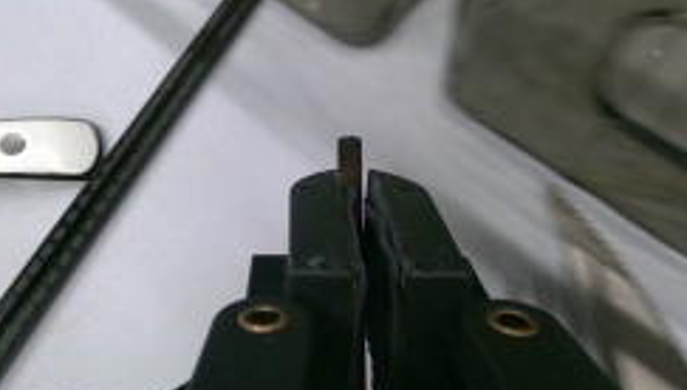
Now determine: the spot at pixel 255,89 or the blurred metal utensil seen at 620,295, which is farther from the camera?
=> I'd go with the spot at pixel 255,89.
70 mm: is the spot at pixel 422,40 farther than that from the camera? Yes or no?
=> Yes
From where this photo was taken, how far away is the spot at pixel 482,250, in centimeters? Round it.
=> Its depth is about 14 cm.
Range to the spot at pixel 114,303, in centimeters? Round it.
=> It's 14 cm away.
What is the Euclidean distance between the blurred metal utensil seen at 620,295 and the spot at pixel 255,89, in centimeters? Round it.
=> roughly 10 cm
